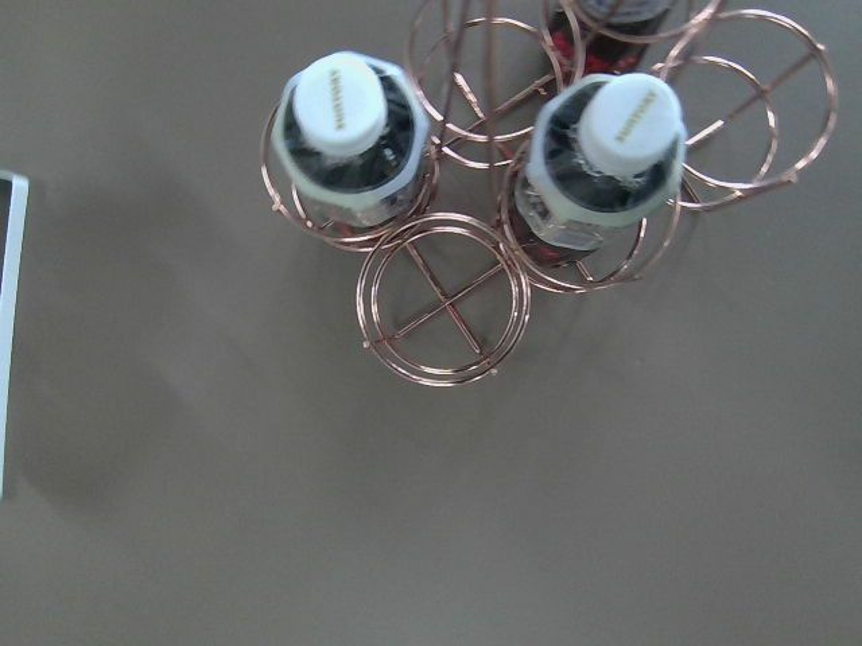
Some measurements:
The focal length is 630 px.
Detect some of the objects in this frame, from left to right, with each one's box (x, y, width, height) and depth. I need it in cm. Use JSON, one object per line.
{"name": "black and white device", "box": [0, 171, 28, 327], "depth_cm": 41.6}
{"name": "copper wire rack", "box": [260, 0, 578, 386], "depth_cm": 41.0}
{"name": "bottle with white cap", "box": [272, 51, 156, 176], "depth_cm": 25.3}
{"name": "bottle with white cap", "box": [513, 73, 174, 179], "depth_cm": 23.4}

